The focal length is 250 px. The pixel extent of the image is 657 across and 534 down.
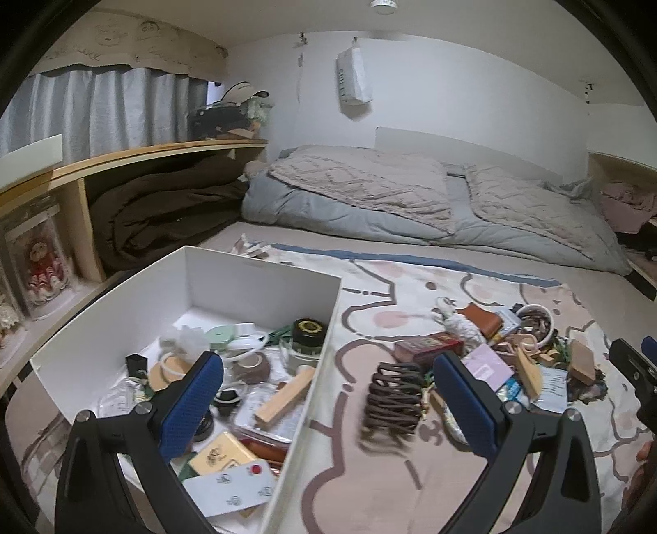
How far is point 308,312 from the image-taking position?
36.1 cm

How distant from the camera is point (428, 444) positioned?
21.8cm

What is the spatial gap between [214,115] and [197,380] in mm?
1253

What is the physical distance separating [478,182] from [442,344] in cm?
89.4

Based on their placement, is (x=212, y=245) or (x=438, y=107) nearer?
(x=212, y=245)

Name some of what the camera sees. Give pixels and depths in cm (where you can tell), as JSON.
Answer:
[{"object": "white box", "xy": [263, 284], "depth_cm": 35.8}, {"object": "yellow packet", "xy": [222, 452], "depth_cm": 17.3}, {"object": "valance", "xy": [123, 45]}, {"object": "white remote", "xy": [234, 489], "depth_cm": 14.5}, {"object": "white bag", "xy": [353, 78], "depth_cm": 84.7}]

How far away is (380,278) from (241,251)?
333 mm

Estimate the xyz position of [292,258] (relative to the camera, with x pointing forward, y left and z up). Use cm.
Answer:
(59.4, 7.8, 5.7)

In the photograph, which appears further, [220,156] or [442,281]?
[220,156]

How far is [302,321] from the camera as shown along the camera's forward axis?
0.35 metres

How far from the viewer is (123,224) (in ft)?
1.26

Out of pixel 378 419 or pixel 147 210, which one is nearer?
pixel 378 419

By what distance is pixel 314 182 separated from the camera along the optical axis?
82.1 centimetres

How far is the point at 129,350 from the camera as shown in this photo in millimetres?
261

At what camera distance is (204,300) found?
0.39 metres

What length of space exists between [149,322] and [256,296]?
171 millimetres

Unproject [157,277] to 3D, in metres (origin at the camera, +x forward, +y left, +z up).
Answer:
(0.306, 0.243, 0.007)

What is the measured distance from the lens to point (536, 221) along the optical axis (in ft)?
2.37
